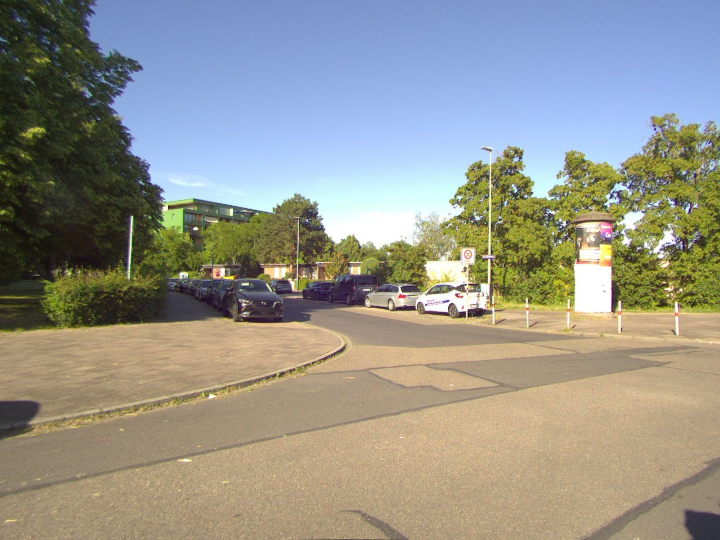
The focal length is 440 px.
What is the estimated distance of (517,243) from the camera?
2506 cm

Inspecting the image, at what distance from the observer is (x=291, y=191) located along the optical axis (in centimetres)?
6272

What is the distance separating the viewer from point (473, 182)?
28875 millimetres

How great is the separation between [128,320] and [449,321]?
1060 centimetres

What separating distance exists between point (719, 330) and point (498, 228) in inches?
561

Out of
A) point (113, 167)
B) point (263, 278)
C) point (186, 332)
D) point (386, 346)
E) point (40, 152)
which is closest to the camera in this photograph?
point (386, 346)

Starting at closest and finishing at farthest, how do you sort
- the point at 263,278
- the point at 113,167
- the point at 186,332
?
the point at 186,332 < the point at 113,167 < the point at 263,278

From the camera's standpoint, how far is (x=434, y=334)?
12249 millimetres

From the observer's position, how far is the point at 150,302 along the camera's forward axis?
15.0 meters

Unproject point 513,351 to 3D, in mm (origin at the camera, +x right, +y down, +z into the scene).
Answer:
(3284, 1672, 9532)

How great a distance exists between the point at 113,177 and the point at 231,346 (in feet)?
31.4

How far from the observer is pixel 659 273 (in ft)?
75.9

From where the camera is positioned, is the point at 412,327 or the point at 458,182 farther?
the point at 458,182

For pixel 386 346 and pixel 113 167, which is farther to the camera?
pixel 113 167

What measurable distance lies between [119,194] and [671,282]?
26360mm

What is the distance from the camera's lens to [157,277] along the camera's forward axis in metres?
15.2

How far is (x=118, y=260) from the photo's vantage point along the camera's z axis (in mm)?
15892

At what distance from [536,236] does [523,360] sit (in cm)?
1850

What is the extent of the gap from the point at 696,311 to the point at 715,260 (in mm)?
4421

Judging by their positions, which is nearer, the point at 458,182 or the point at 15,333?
the point at 15,333

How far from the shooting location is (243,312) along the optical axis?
50.6 ft

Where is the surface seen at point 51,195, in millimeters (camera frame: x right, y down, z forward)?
(-9272, -2159, 13177)

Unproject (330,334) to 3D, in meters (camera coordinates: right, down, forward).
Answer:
(-0.76, 1.61, 11.48)
